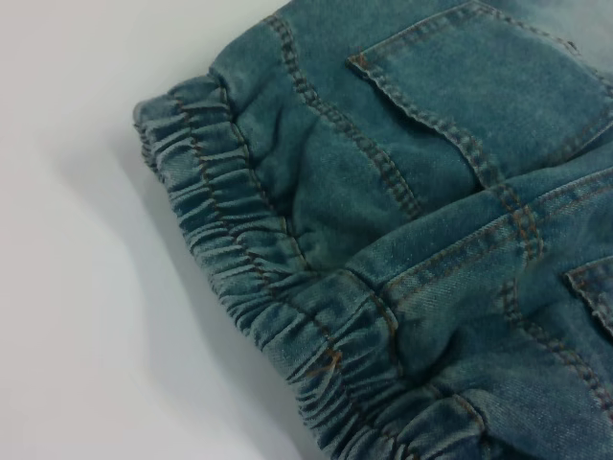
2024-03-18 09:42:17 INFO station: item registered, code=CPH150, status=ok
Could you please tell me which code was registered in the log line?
CPH150

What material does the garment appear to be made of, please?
Denim

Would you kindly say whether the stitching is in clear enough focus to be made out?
Yes, it is reasonably clear

Please report the distance between the lens and the waist seen at (250, 278).
24.2 centimeters.

What's the depth of pixel (291, 307) in this frame?
23.0 centimeters.

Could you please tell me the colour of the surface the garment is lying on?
White or very pale grey

Please tell me the depth of pixel (238, 428) as seen from the camera.
23.3 centimeters.

Depth reading at pixel (466, 108)?
29.2 centimeters.

